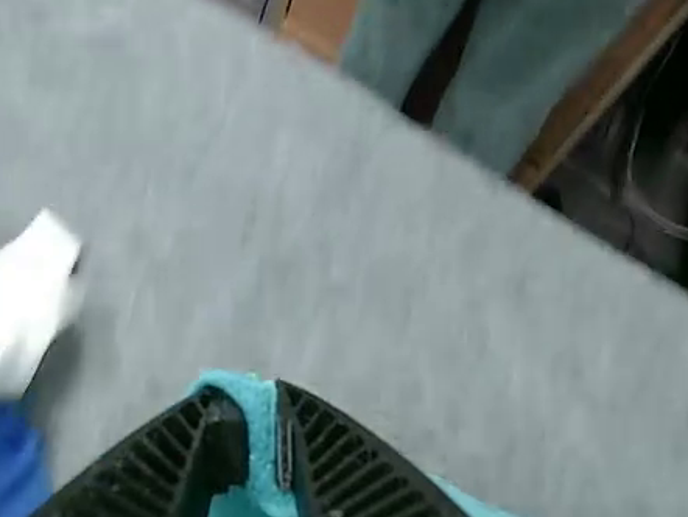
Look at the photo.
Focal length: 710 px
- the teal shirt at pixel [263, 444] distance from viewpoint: 5 in
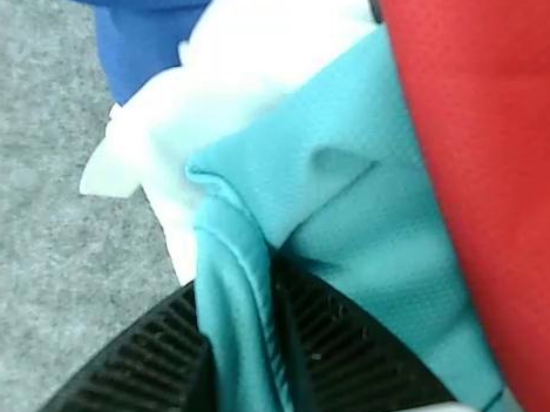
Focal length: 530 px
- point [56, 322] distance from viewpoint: 5 in
